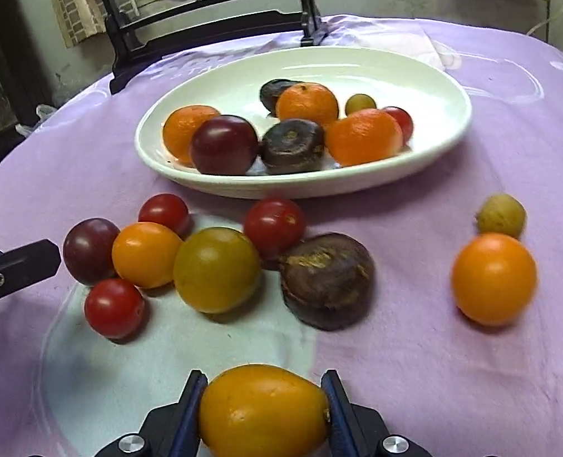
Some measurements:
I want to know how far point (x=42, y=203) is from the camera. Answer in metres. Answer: 0.281 metres
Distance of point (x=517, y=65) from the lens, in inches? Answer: 12.7 inches
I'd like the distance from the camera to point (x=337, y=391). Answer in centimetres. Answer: 9.7 centimetres
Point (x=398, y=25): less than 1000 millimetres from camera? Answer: yes
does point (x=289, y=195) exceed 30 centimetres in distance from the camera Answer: no
